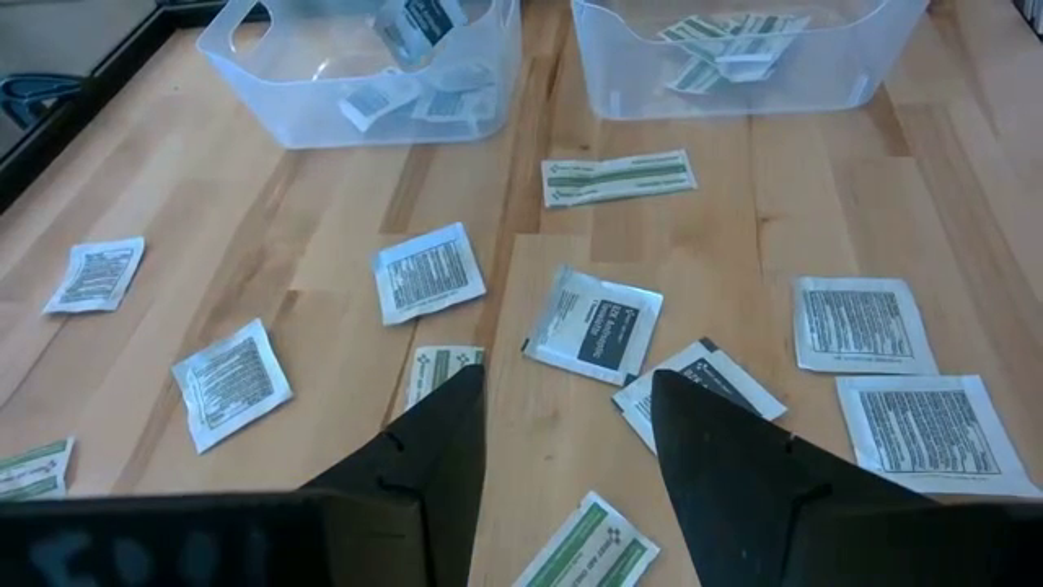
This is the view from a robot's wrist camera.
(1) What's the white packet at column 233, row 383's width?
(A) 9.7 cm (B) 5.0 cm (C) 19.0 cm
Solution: B
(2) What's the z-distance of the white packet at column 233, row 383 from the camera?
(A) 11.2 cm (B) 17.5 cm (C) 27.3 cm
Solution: C
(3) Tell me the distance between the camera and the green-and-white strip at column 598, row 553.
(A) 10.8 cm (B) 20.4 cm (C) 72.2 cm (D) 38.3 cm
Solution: B
